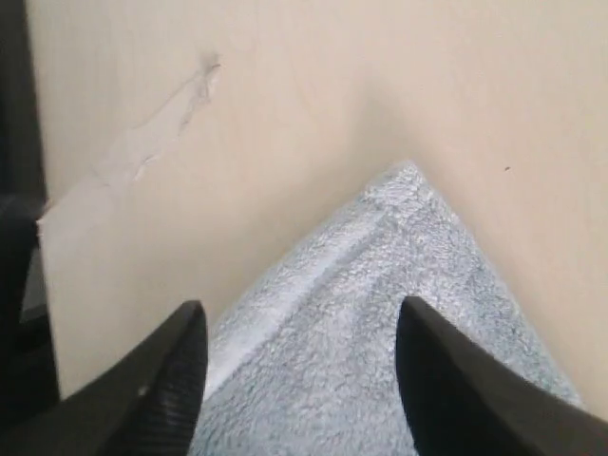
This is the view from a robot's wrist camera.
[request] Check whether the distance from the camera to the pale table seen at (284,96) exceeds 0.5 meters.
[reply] No
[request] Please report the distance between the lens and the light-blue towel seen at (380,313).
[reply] 0.181 meters
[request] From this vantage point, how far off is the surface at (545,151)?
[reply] 0.196 meters
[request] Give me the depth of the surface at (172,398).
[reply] 0.086 meters
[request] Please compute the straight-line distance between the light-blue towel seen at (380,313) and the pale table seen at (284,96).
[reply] 0.102 meters
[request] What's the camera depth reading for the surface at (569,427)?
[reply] 0.067 meters
